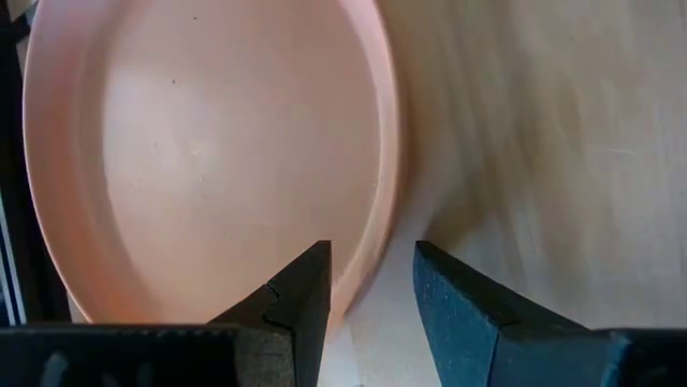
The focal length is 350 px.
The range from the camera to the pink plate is 15 cm.
